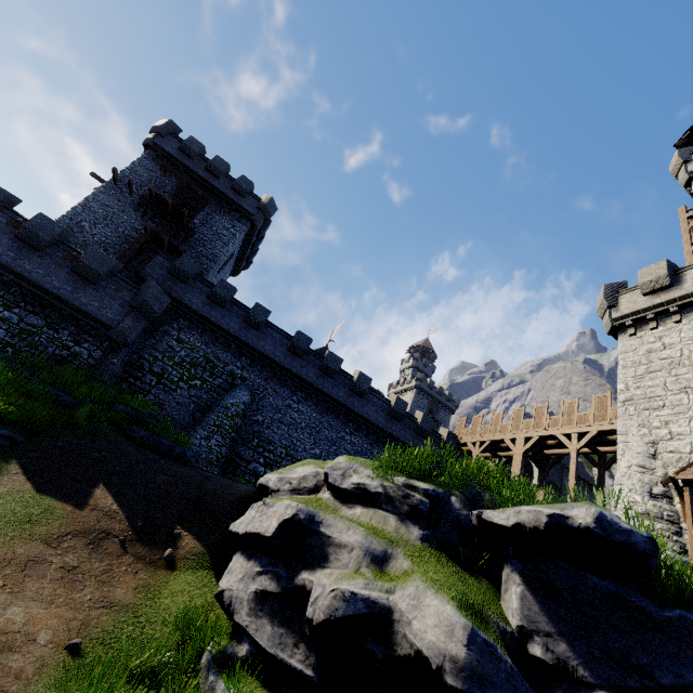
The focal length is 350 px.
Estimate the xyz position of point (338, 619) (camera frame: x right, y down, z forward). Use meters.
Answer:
(-0.14, 4.78, 6.06)

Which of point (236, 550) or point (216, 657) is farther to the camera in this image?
point (236, 550)

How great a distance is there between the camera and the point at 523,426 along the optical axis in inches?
1021

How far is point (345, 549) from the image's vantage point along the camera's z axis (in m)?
7.02

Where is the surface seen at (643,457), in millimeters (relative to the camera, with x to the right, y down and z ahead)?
(13102, 4892, 15273)

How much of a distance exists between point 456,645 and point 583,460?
281 feet

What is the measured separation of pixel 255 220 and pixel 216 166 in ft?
18.0

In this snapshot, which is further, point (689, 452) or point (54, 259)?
point (54, 259)

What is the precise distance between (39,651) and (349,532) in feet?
19.2

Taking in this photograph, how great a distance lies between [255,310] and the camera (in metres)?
25.9

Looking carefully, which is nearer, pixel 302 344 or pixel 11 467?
pixel 11 467

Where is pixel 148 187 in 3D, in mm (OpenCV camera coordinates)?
(-14516, -11653, 25453)

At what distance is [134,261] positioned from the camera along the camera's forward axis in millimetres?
25719

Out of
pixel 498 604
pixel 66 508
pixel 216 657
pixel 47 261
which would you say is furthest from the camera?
pixel 47 261

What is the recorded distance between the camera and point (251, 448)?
78.3ft

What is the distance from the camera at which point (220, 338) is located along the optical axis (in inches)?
990

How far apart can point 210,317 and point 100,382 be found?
8.85 m

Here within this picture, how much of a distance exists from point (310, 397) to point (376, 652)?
21.4 metres

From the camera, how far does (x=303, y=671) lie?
634 cm

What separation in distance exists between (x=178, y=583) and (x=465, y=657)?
27.0ft

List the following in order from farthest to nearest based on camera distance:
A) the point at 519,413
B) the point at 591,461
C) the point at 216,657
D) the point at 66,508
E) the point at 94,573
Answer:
1. the point at 519,413
2. the point at 591,461
3. the point at 66,508
4. the point at 94,573
5. the point at 216,657

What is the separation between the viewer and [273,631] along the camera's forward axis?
691 cm

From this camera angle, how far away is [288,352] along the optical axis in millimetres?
26734
